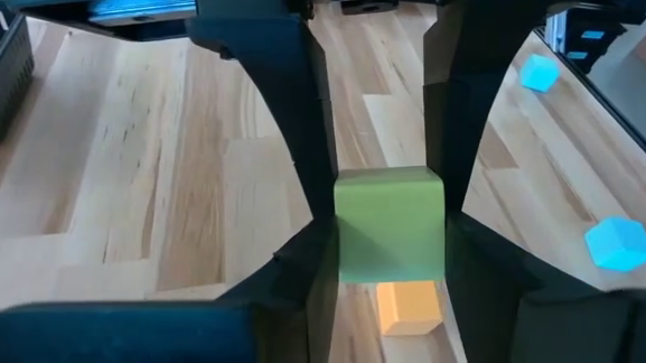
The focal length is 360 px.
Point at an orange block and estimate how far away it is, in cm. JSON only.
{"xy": [406, 299], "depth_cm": 20.6}
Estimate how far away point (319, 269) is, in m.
0.071
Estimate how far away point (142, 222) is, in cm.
23.2
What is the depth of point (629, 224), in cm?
28.4
